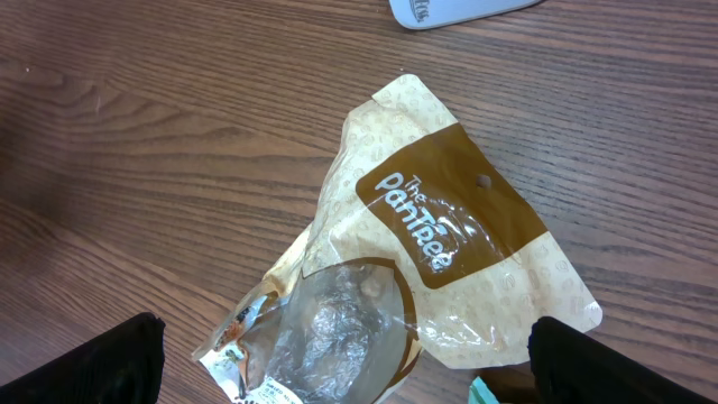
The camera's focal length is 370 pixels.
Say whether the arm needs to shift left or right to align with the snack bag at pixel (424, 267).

Pretty sure it's right.

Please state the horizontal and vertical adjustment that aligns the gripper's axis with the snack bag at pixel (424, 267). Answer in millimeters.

Go 32 millimeters to the right and 31 millimeters down.

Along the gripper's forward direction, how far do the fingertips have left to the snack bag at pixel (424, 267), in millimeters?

About 74 millimeters along the axis.

